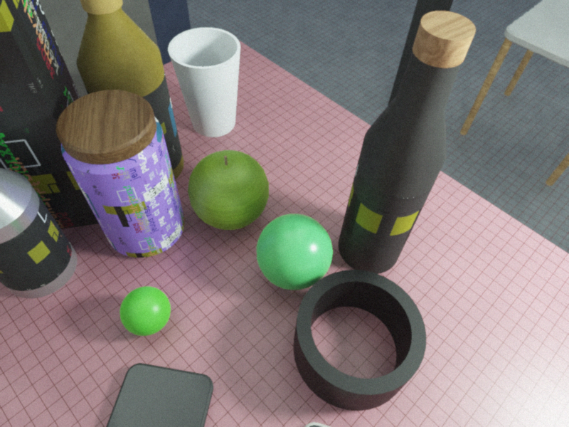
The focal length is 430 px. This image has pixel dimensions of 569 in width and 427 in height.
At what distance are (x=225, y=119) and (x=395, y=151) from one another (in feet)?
0.836

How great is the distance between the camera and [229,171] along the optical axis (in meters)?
0.384

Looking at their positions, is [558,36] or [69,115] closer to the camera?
[69,115]

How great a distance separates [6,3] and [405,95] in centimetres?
25.4

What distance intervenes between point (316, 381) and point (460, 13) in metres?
2.604

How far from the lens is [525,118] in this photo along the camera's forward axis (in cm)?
188.5

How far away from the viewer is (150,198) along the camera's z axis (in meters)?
0.347

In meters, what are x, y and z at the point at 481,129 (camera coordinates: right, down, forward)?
(0.838, -0.358, 1.833)

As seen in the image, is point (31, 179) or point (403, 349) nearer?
point (403, 349)

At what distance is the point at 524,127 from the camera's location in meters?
1.851

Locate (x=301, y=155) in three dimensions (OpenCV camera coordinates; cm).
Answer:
(2.0, -6.7, 49.6)

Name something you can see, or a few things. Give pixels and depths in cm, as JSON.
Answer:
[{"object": "ball", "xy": [145, 311], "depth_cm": 33.8}, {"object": "bottle", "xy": [405, 148], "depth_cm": 28.6}, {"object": "cup", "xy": [208, 82], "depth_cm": 43.8}]

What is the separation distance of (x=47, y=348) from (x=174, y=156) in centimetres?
21.0

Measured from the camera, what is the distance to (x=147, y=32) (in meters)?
0.826

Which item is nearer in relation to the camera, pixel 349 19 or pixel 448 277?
pixel 448 277

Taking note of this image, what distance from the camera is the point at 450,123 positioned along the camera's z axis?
72.75 inches

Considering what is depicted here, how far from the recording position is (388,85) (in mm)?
1989

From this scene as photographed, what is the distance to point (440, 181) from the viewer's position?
480mm
